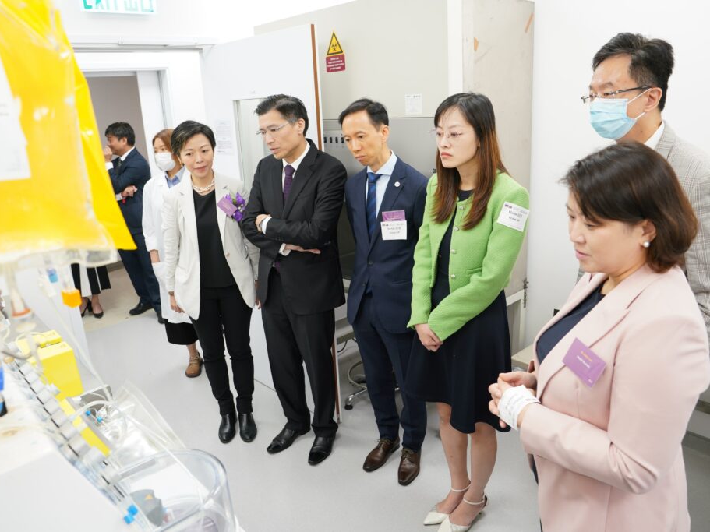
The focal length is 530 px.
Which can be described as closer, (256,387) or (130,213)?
(256,387)

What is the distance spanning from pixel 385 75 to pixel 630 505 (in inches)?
87.9

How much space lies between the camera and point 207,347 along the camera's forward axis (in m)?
2.70

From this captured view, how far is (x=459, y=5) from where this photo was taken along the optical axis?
90.9 inches

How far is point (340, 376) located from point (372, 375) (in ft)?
3.34

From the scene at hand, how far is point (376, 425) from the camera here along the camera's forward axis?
9.61ft

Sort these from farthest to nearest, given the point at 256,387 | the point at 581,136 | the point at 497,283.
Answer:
the point at 256,387 → the point at 581,136 → the point at 497,283

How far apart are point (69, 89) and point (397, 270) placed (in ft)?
5.27

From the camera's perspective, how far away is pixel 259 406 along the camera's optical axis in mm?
3164

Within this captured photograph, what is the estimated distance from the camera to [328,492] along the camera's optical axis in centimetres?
240

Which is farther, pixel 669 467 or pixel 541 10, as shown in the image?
pixel 541 10

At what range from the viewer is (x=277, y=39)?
8.64 feet

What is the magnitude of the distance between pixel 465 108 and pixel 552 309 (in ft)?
5.25

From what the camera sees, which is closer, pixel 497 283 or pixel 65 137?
pixel 65 137

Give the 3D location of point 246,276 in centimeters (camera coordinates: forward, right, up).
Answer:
(259, -53, -5)

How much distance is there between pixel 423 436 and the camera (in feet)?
8.25

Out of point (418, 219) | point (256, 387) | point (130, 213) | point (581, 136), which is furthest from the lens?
point (130, 213)

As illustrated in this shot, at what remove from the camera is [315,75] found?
2.50 m

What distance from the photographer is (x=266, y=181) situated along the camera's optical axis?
246 cm

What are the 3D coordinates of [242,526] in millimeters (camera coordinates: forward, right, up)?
(2218, -473, -1098)

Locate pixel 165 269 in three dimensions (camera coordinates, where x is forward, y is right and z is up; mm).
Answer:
(2673, -963, -16)

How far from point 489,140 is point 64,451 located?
5.05ft

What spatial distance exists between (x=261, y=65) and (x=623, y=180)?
2.25m
